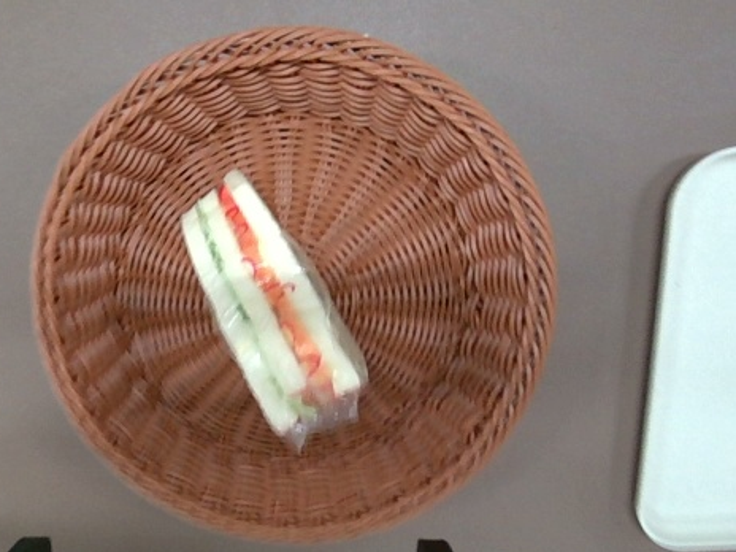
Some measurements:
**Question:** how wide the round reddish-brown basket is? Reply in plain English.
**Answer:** The round reddish-brown basket is approximately 28.7 cm in width.

